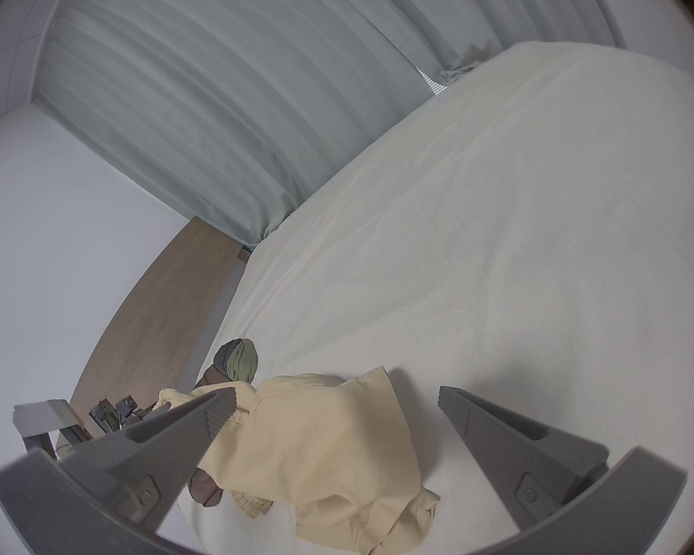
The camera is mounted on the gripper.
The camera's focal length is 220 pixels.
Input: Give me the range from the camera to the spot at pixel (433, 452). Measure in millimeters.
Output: about 161 mm
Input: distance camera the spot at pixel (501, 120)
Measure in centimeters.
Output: about 35 cm
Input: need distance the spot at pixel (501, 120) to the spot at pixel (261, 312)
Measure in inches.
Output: about 32 in
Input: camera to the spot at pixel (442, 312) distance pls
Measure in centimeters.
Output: about 24 cm
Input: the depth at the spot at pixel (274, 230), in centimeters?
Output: about 133 cm
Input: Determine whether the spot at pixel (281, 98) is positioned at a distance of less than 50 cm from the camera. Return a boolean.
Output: false
